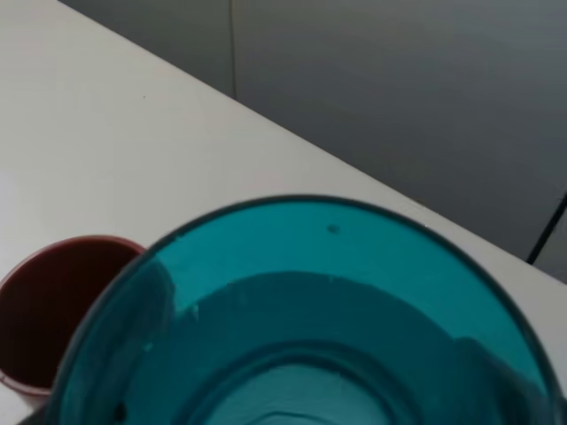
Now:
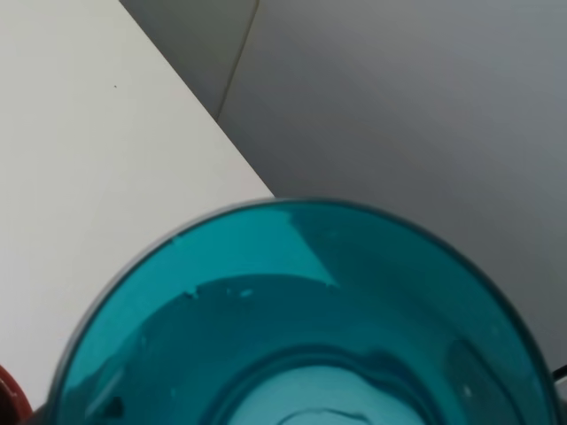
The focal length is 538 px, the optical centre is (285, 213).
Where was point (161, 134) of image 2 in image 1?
[191, 115]
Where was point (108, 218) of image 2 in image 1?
[175, 179]
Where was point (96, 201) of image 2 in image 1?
[163, 172]
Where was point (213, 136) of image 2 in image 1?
[228, 103]
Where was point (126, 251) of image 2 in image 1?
[194, 195]
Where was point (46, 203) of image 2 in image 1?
[131, 184]
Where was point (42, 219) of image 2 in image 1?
[132, 194]
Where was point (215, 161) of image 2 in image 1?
[236, 118]
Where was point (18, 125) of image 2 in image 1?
[95, 144]
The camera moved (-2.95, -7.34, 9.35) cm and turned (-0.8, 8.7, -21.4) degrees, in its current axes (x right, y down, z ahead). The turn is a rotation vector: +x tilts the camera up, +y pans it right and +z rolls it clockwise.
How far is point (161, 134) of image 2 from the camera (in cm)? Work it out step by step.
Match in image 1: (191, 115)
Lens distortion: small
With the camera's turn undone = (191, 115) rotated by (0.8, -8.7, 21.4) degrees = (151, 60)
Disparity in y = 60 - 134 = -74 px
Pixels from centre = 60 - 213 = -153 px
Depth = (focal length × move down - pixels from centre × move ahead) / disparity = (538 × (-7.34) - (-153) × 9.35) / (-74) = (-3948.92 - (-1430.55)) / (-74) = -2518.37 / (-74) = 34.0 cm
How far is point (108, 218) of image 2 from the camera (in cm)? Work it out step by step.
Match in image 1: (175, 179)
Lens distortion: small
With the camera's turn undone = (175, 179) rotated by (0.8, -8.7, 21.4) degrees = (111, 115)
Disparity in y = 115 - 218 = -103 px
Pixels from centre = 115 - 213 = -98 px
Depth = (focal length × move down - pixels from centre × move ahead) / disparity = (538 × (-7.34) - (-98) × 9.35) / (-103) = (-3948.92 - (-916.3)) / (-103) = -3032.62 / (-103) = 29.4 cm
